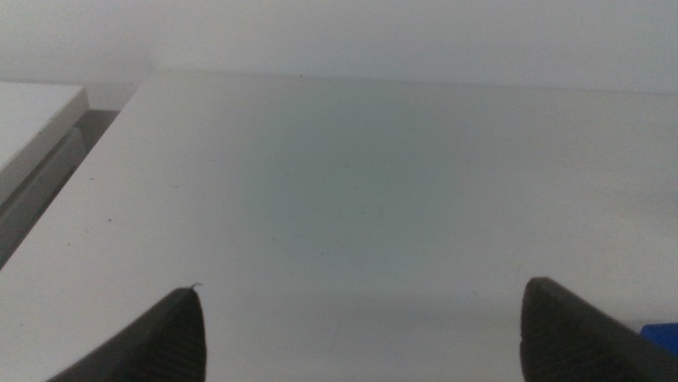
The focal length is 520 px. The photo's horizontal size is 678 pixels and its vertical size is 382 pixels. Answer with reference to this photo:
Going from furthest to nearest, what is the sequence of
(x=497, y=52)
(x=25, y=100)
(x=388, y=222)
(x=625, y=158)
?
1. (x=497, y=52)
2. (x=25, y=100)
3. (x=625, y=158)
4. (x=388, y=222)

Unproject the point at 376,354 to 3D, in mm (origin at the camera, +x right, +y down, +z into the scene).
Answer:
(21, 93, 295)

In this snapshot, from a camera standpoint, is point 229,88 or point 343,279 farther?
point 229,88

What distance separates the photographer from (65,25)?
0.578 metres

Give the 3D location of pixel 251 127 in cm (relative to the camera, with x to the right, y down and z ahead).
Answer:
(-8.4, -6.2, 50.4)

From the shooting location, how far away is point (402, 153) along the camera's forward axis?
0.472 m

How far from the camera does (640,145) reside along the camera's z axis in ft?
1.652

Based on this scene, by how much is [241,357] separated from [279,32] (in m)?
0.392

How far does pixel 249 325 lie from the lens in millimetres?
308

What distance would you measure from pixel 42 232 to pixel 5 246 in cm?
6.5

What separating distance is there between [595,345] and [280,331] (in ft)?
0.784

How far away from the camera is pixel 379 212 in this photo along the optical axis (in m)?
0.400

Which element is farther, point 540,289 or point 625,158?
point 625,158

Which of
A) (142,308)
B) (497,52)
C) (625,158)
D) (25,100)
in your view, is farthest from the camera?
(497,52)

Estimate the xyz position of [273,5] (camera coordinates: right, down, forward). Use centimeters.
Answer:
(-7.0, -19.9, 56.0)

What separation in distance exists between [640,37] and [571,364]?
1.963 ft

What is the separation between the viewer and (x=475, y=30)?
572 mm

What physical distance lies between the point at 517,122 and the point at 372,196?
20.9 cm

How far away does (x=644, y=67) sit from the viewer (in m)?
0.594

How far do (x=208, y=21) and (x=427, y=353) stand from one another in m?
0.436

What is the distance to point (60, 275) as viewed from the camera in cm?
33.6

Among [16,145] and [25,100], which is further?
[25,100]

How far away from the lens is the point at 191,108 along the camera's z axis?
532mm
